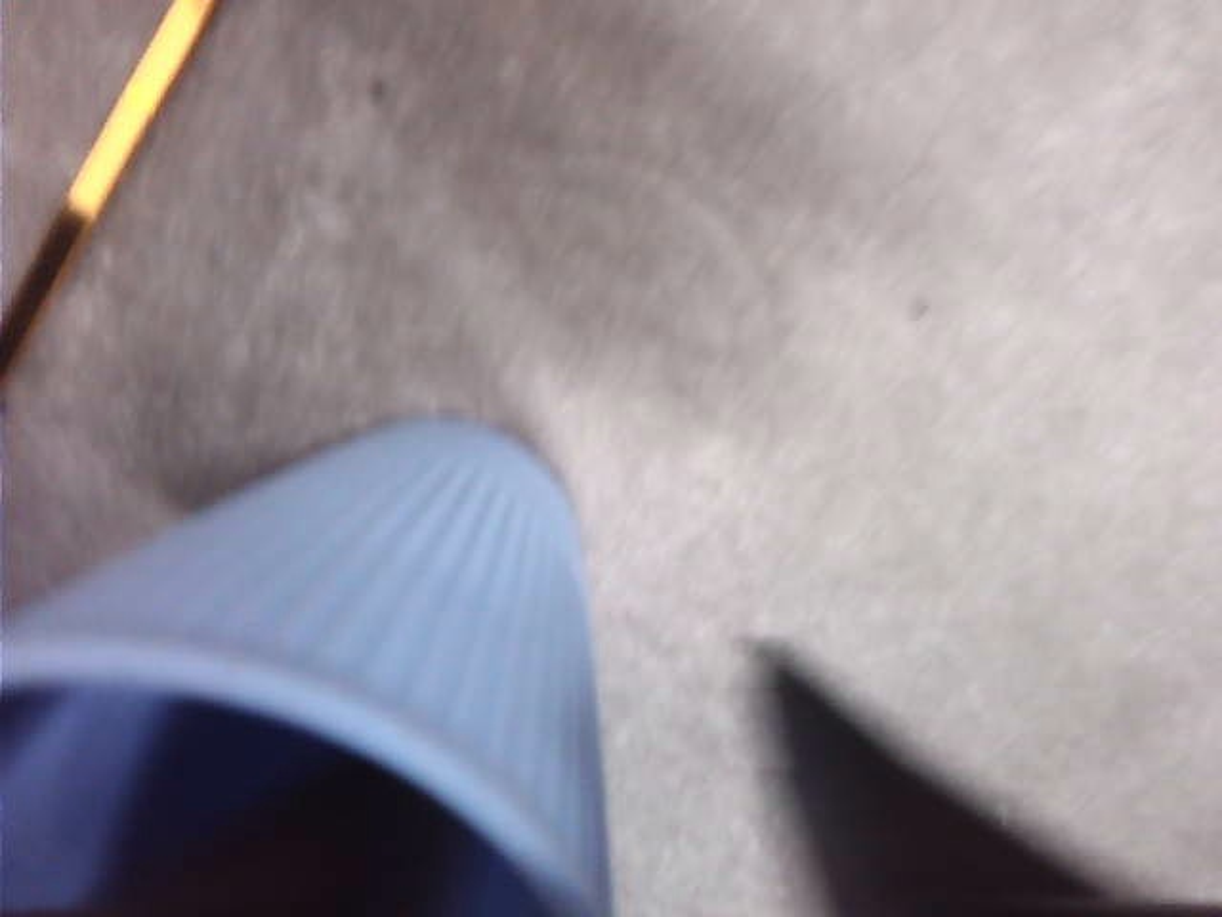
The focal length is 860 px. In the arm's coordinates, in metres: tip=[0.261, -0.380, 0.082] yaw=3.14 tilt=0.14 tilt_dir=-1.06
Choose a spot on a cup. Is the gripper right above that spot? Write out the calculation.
Cup: pixel (384, 595)
Spot straight below the gripper: (649, 539)
Gap right in the picture ≈ -0.037 m
Gap up in the picture ≈ 0.009 m, ignoring height (the point only appears below the landing spot because of the viewpoint)
Picture right, in the arm's axes = (cos(yaw), sin(yaw)) = (cos(3.14), sin(3.14)) = (-1.000, 0.002)
Picture up, in the arm's axes = (-sin(yaw), cos(yaw)) = (-0.002, -1.000)
Move = gap right × picture right + gap up × picture up = -0.037 × (-1.000, 0.002) + 0.009 × (-0.002, -1.000) = (0.037, -0.009) m
Target = tip + move = (0.261, -0.380) + (0.037, -0.009) = (0.298, -0.389) m
Length of the move = √(0.037² + (-0.009)²) = 0.038 m
Lined up (within 0.02 m)? 0.038 ≥ 0.02, so no
